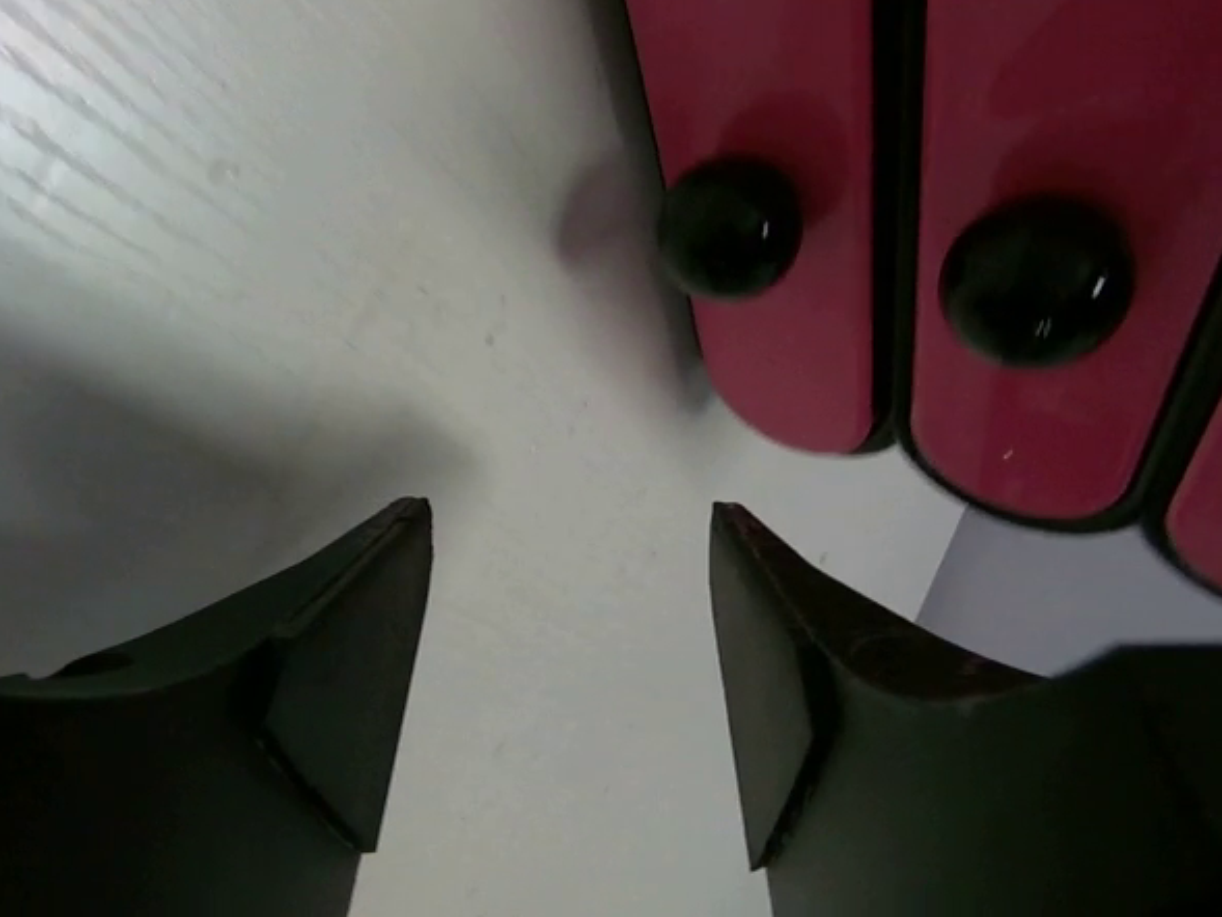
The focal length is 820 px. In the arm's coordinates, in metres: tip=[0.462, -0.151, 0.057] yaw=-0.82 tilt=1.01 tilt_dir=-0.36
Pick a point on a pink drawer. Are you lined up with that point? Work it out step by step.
Pink drawer: pixel (1102, 50)
Where the gripper would land if lowered straight down: (410, 451)
Error right in the image ≈ 0.053 m
Error up in the image ≈ 0.078 m
Image right, in the arm's axes = (cos(yaw), sin(yaw)) = (cos(-0.82), sin(-0.82)) = (0.682, -0.731)
Image up, in the arm's axes = (-sin(yaw), cos(yaw)) = (0.731, 0.682)
Move = error right * image right + error up * image up = 0.053 * (0.682, -0.731) + 0.078 * (0.731, 0.682) = (0.093, 0.014) m
New position = tip + move = (0.462, -0.151) + (0.093, 0.014) = (0.555, -0.137) m
Length of the move = sqrt(0.093^2 + 0.014^2) = 0.094 m
Lined up (within 0.02 m)? 0.094 >= 0.02, so no
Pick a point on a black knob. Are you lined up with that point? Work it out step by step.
Black knob: pixel (1038, 272)
Where the gripper would land if lowered straight down: (410, 451)
Error right in the image ≈ 0.056 m
Error up in the image ≈ 0.042 m
Image right, in the arm's axes = (cos(yaw), sin(yaw)) = (cos(-0.82), sin(-0.82)) = (0.682, -0.731)
Image up, in the arm's axes = (-sin(yaw), cos(yaw)) = (0.731, 0.682)
Move = error right * image right + error up * image up = 0.056 * (0.682, -0.731) + 0.042 * (0.731, 0.682) = (0.069, -0.012) m
New position = tip + move = (0.462, -0.151) + (0.069, -0.012) = (0.531, -0.163) m
Length of the move = sqrt(0.069^2 + (-0.012)^2) = 0.070 m
Lined up (within 0.02 m)? 0.070 >= 0.02, so no
